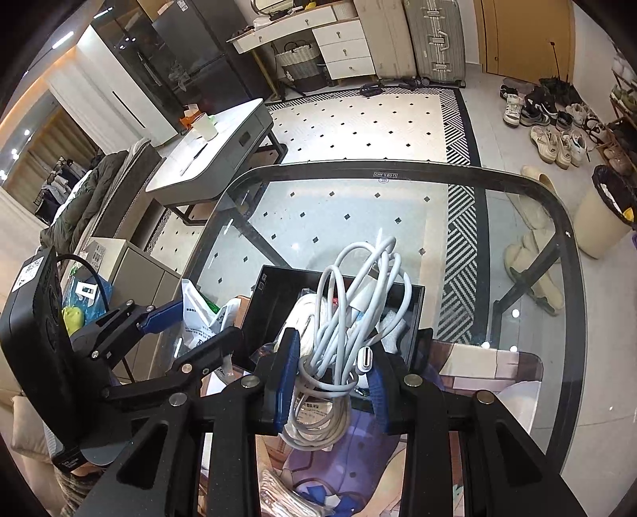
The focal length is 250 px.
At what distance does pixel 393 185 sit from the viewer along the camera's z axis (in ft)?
2.989

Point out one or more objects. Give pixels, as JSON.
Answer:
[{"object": "rolled cream strap", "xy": [309, 314]}, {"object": "coiled white cable", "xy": [350, 314]}]

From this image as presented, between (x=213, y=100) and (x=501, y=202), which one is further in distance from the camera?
(x=213, y=100)

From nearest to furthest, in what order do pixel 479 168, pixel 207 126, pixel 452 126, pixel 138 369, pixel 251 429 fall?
pixel 251 429 < pixel 479 168 < pixel 138 369 < pixel 207 126 < pixel 452 126

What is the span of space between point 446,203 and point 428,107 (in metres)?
0.785

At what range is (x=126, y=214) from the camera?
123.3 cm

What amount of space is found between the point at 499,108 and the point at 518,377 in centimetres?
161.0

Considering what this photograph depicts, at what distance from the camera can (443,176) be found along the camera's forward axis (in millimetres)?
365

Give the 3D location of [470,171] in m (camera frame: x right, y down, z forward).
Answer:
(0.241, -0.179, 0.341)

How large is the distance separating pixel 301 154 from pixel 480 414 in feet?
4.405

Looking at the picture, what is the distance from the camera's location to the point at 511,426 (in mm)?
49

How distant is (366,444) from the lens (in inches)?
8.84

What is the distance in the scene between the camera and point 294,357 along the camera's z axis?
0.334 feet

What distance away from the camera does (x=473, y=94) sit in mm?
1073

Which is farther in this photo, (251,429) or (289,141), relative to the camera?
(289,141)

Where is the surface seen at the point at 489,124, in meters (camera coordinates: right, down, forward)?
(0.864, -0.820, 0.925)

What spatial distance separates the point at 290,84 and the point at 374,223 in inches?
73.72

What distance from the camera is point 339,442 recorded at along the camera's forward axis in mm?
233
